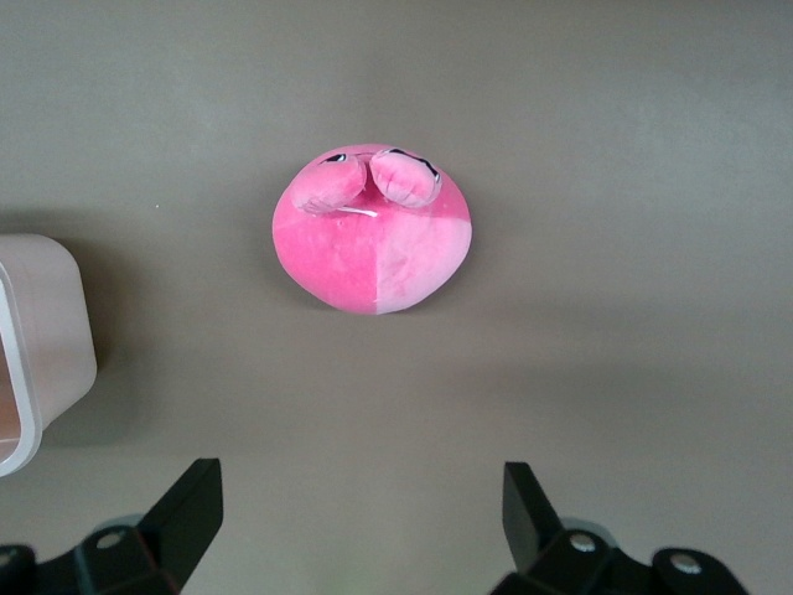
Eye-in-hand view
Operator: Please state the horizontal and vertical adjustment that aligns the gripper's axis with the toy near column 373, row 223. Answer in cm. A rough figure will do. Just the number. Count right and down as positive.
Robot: -1, -9
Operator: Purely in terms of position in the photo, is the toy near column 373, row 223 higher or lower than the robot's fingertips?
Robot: higher
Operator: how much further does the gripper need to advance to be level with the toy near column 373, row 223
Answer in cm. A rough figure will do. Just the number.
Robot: 24
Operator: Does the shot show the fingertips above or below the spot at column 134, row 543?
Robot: above
